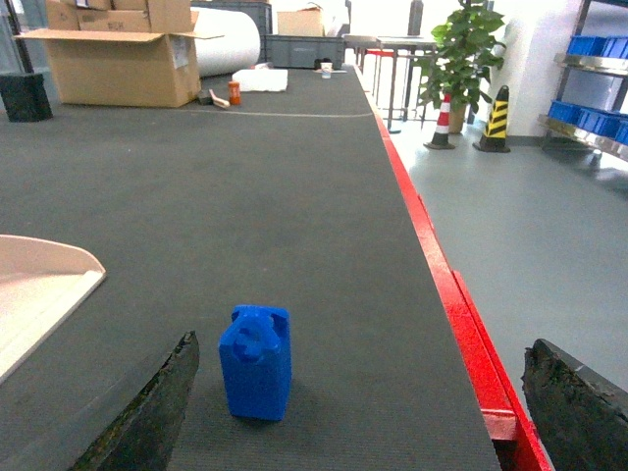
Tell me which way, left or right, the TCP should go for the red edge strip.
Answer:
right
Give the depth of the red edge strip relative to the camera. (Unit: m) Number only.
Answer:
0.313
